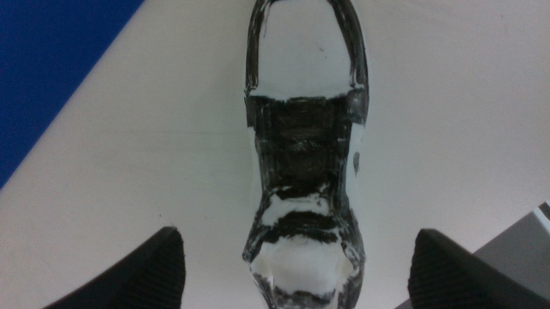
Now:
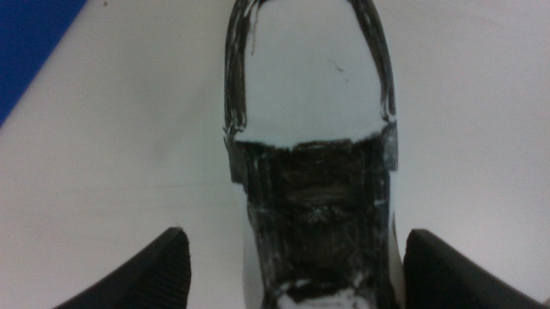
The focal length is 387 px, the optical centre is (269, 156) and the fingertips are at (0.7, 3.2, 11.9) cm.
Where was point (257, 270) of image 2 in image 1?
[259, 181]
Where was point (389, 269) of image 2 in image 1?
[345, 184]
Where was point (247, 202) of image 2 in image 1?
[255, 136]
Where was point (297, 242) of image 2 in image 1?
[286, 163]
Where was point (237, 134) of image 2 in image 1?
[251, 91]
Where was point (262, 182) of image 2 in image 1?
[265, 122]
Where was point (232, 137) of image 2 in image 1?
[248, 94]
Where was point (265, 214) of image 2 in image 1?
[265, 143]
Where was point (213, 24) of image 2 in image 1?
[242, 15]
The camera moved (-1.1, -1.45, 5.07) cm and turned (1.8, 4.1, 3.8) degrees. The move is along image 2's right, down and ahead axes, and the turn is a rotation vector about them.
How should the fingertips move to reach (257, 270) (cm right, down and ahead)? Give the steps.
Match in image 1: (259, 181)
Lens distortion: small
With the camera's turn undone = (259, 181) rotated by (-1.8, -4.1, -3.8) degrees = (233, 195)
Parallax in y = 195 − 270 = -75 px
Pixels from centre = 195 − 156 = 39 px
Depth = (focal length × move down − pixels from centre × move ahead) ÷ parallax = (387 × (-1.45) − 39 × 5.07) ÷ (-75) = (-561.15 − 197.73) ÷ (-75) = -758.88 ÷ (-75) = 10.1 cm
Right of the camera = (x − centre x) × depth ÷ focal length = (257 − 269) × 10.1 ÷ 387 = -0.3 cm
Down from the camera = (y − centre y) × depth ÷ focal length = (270 − 156) × 10.1 ÷ 387 = 3.0 cm
From the fingertips = (right, down, depth) − fingertips = (-0.3, 3.0, 10.1) − (0.7, 3.2, 11.9) = (-1.0, -0.2, -1.8) cm
Between the fingers? yes
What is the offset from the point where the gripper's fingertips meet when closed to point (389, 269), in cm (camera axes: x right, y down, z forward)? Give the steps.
Match in image 1: (345, 184)
Lens distortion: small
With the camera's turn undone = (345, 184) rotated by (-1.8, -4.1, -3.8) degrees = (319, 192)
Parallax in y = 192 − 269 = -77 px
Pixels from centre = 192 − 156 = 36 px
Depth = (focal length × move down − pixels from centre × move ahead) ÷ parallax = (387 × (-1.45) − 36 × 5.07) ÷ (-77) = (-561.15 − 182.52) ÷ (-77) = -743.67 ÷ (-77) = 9.7 cm
Right of the camera = (x − centre x) × depth ÷ focal length = (389 − 269) × 9.7 ÷ 387 = 3.0 cm
Down from the camera = (y − centre y) × depth ÷ focal length = (269 − 156) × 9.7 ÷ 387 = 2.8 cm
From the fingertips = (right, down, depth) − fingertips = (3.0, 2.8, 9.7) − (0.7, 3.2, 11.9) = (2.3, -0.4, -2.2) cm
Between the fingers? maybe
